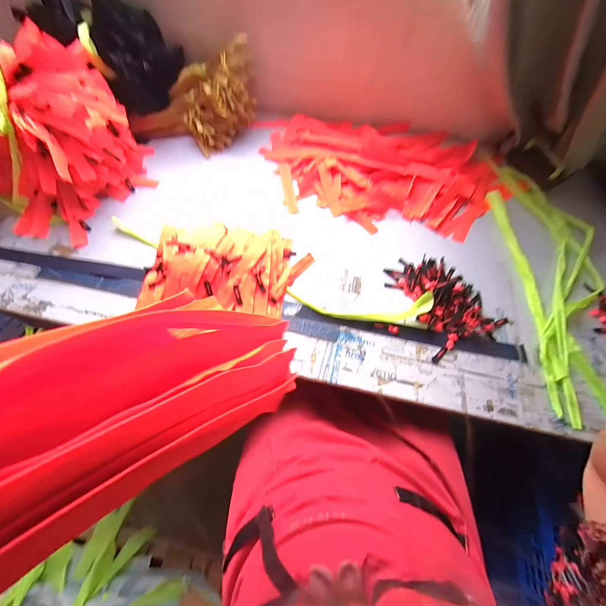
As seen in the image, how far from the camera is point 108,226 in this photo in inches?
27.29

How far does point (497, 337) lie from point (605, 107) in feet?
1.97

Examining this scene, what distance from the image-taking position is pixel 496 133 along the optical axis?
2.617 feet

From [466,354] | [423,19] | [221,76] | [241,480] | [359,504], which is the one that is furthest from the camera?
[221,76]

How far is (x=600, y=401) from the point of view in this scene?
0.51 m

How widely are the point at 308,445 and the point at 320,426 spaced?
0.05 m

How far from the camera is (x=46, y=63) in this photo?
62.0 cm

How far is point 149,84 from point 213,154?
231mm

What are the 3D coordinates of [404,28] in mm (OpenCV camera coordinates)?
(263, -708, 665)

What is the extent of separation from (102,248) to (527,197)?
1.17 metres

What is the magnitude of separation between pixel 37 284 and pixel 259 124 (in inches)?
31.13

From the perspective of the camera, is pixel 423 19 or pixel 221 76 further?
pixel 221 76

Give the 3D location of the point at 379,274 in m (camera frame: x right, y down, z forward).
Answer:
(0.194, -0.072, 0.649)

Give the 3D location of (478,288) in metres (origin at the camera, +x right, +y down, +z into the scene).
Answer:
(0.431, -0.035, 0.631)

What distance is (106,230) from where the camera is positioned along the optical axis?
0.69m

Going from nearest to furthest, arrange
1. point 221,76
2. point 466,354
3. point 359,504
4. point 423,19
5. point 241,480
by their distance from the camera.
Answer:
1. point 359,504
2. point 241,480
3. point 466,354
4. point 423,19
5. point 221,76

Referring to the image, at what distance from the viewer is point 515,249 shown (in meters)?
0.66

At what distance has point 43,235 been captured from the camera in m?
0.67

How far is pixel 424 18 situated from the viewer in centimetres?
63.9

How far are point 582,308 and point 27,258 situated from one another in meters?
1.36

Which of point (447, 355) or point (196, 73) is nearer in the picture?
point (447, 355)

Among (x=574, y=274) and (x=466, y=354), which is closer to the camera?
(x=466, y=354)

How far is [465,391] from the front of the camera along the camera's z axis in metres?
0.52
